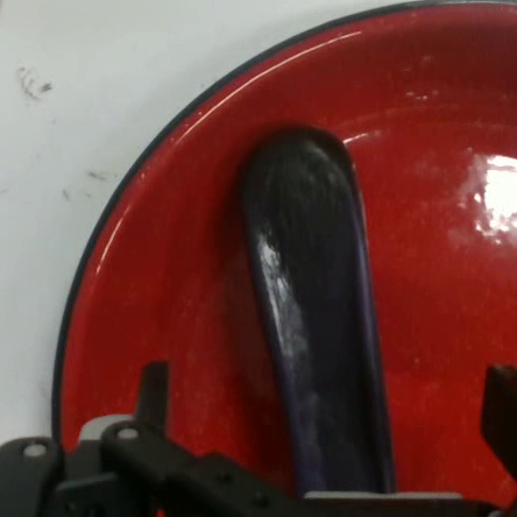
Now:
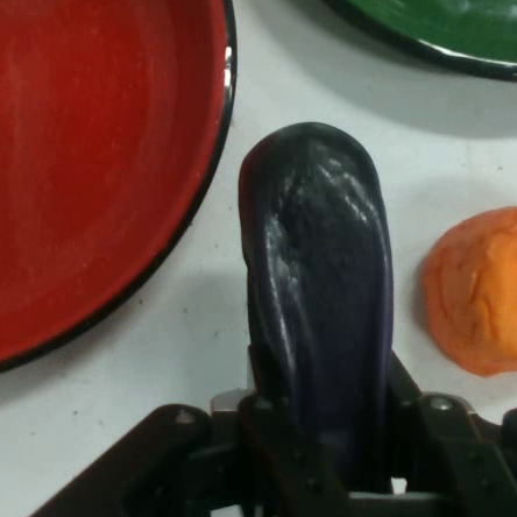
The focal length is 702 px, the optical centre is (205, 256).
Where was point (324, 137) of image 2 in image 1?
moved
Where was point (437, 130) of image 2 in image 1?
out of view
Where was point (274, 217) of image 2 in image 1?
moved
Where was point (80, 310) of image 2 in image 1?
out of view
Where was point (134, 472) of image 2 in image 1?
on the gripper
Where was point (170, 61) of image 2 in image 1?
out of view
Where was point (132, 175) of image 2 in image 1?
out of view
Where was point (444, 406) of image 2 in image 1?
on the gripper
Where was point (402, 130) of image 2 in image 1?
out of view
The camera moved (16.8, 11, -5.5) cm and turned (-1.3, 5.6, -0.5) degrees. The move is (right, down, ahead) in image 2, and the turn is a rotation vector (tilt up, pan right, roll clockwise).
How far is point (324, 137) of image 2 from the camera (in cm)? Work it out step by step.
Match in image 1: it moved, so can't triangulate
Depth: about 16.6 cm
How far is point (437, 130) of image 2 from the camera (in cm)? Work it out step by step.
Match in image 1: out of view, so can't triangulate
Depth: about 27.4 cm
